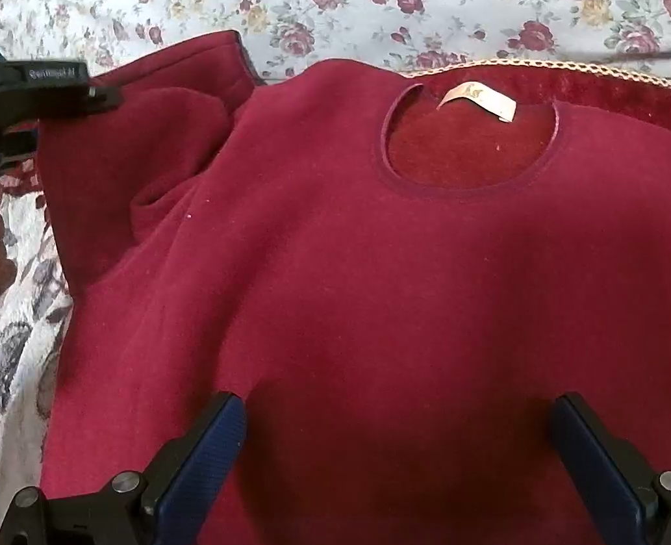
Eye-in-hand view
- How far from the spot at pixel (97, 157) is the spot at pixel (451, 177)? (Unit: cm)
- 20.1 centimetres
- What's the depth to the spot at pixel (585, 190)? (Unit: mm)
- 147 millimetres
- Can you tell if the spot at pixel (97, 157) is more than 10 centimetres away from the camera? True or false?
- True
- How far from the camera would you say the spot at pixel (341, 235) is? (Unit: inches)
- 6.8 inches
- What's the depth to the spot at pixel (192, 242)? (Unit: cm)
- 17.8 centimetres
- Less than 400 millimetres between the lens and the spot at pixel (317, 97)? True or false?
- True
